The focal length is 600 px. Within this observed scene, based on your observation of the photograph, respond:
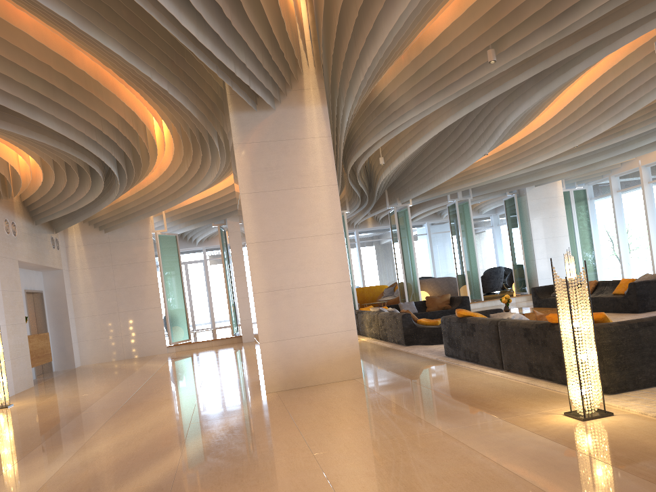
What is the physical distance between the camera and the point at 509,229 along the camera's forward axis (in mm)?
19669

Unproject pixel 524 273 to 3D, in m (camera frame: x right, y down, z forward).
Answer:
(6.20, 0.86, 18.80)

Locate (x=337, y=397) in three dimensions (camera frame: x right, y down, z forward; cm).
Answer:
(10, 165, 645)

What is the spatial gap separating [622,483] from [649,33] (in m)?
7.05

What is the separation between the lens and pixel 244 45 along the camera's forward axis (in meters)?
6.39

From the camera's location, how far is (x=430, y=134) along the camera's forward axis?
404 inches

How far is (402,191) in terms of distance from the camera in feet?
58.6

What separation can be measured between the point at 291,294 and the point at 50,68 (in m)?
3.65

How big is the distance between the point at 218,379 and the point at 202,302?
15.1m

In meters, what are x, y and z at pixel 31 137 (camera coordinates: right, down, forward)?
(-3.64, -1.32, 7.58)

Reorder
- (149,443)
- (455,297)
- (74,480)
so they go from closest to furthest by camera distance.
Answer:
1. (74,480)
2. (149,443)
3. (455,297)

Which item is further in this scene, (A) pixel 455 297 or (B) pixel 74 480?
(A) pixel 455 297

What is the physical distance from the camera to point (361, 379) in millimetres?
7430

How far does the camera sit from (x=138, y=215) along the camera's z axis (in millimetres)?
14993

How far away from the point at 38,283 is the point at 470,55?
12.6m

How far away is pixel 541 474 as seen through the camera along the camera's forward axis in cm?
325

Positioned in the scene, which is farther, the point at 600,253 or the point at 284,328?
the point at 600,253

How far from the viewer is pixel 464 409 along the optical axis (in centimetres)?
509

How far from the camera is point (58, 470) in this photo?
486 centimetres

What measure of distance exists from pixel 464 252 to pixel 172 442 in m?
14.3

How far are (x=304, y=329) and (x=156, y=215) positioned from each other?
11230 millimetres

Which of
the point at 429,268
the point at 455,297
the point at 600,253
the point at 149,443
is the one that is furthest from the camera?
the point at 429,268

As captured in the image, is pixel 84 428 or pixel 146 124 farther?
pixel 146 124
